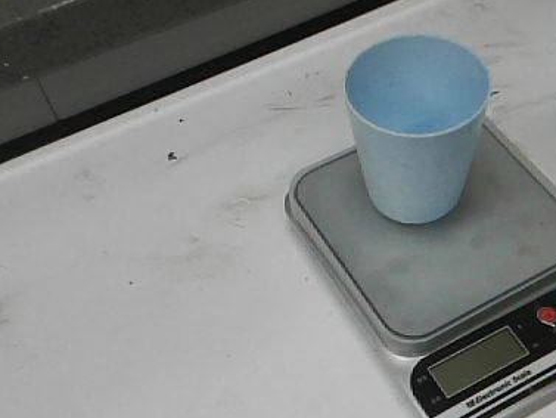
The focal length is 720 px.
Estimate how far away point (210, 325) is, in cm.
43.8
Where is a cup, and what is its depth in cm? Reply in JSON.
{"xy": [415, 87], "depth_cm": 40.3}
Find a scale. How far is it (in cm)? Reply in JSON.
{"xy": [493, 309], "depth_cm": 40.3}
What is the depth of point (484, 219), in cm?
42.7
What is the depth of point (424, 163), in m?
0.37
